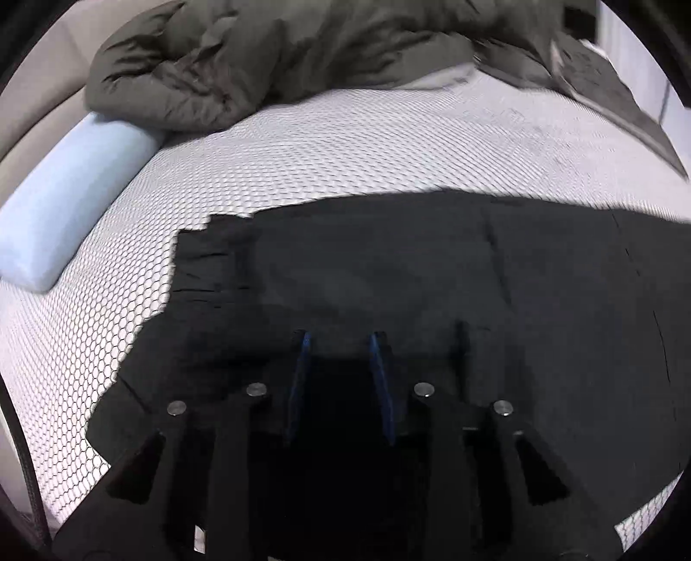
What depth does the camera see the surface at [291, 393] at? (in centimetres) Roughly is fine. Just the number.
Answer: 7
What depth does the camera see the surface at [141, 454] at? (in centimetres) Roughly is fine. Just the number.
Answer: 4
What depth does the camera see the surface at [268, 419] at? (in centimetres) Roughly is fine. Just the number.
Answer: 6
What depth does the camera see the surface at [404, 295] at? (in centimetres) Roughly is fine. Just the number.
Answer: 14
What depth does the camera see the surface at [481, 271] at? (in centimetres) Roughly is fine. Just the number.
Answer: 15
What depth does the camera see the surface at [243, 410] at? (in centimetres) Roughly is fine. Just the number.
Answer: 6
